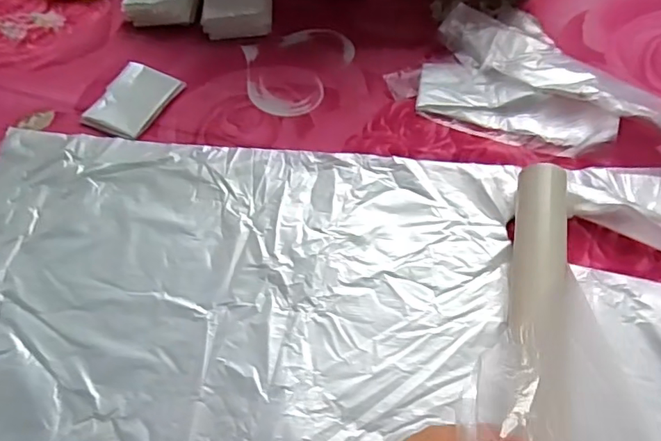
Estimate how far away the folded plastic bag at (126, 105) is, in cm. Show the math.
Endpoints: (81, 121), (184, 83)
Physical size: about 10.9 cm
Size in pixels = sqrt((184 - 81)^2 + (121 - 83)^2) = 110 px
Focal length: about 520 px
Depth = focal length * physical size / size in pixels = 520 * 10.9 / 110 = 51.5 cm
